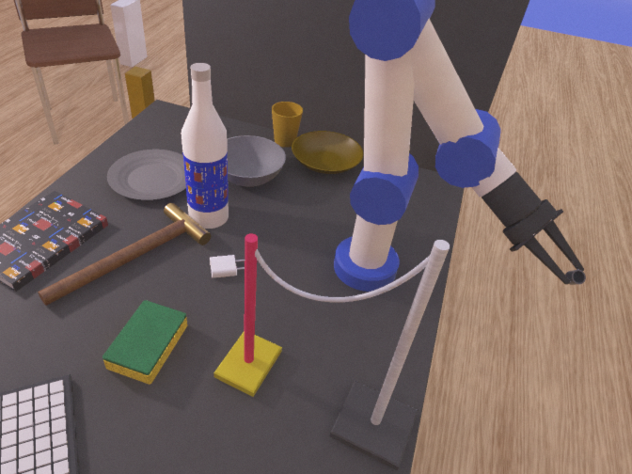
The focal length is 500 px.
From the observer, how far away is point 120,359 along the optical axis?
0.689 meters

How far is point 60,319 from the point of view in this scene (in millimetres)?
761

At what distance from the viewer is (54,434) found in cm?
61.6

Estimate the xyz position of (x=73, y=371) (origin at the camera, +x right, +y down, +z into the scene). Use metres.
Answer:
(-0.343, 0.191, 0.700)

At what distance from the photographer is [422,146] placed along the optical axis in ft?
4.373

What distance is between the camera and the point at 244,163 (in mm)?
1101

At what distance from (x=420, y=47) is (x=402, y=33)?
0.153 ft

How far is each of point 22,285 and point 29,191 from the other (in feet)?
5.979

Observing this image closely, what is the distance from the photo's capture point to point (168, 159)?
107.5cm

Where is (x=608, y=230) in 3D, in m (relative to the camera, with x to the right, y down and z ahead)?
(1.462, -0.031, 2.582)

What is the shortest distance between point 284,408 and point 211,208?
0.391 m

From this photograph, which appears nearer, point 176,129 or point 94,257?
point 94,257

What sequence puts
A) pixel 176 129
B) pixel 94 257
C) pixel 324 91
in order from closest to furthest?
1. pixel 94 257
2. pixel 176 129
3. pixel 324 91

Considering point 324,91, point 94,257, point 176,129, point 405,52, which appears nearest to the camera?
point 405,52

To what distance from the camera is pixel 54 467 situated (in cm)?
58.8

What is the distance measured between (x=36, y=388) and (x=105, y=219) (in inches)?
13.60

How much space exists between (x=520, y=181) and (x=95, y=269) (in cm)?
67.7

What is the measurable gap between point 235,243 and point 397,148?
1.201 feet

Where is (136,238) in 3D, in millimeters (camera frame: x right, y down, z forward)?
(-327, 2, 906)

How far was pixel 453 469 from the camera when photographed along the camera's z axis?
1602 mm

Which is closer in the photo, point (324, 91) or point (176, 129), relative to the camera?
point (176, 129)

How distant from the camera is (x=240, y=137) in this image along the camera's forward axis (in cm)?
109.1
